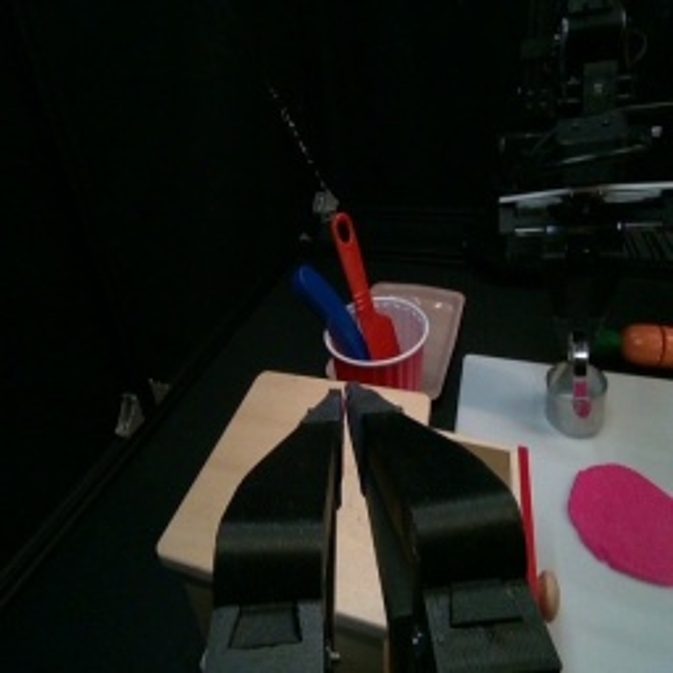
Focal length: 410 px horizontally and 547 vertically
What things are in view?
In view are a gripper, a wooden box with a drawer, a cup holding a red and a blue utensil, a clear plastic tray or lid, a white board, a flat pink piece, a round metal object, an orange object with a green end, and dark robot equipment.
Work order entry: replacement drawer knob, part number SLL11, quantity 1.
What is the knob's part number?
Part number SLL11
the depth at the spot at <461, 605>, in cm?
6.9 centimetres
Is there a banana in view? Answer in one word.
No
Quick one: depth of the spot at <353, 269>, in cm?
41.8 centimetres
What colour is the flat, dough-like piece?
The flat, dough-like piece is bright pink.
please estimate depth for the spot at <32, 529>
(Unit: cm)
42.0 centimetres
